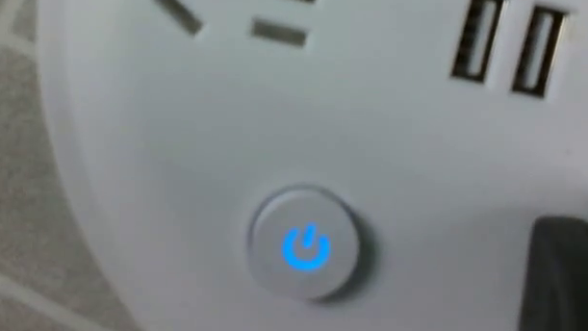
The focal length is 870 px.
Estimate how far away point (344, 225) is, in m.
0.119
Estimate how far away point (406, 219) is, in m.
0.121
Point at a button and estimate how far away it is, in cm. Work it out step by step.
Position in the image: (305, 237)
Edges: (250, 230), (358, 256)
Span in pixels = sqrt((358 - 250)**2 + (256 - 230)**2) = 111 px
Physical span ~ 1.5 cm
Depth = focal length * physical span / span in pixels = 870 * 1.5 / 111 = 11.8 cm
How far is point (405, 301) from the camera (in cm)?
12.2
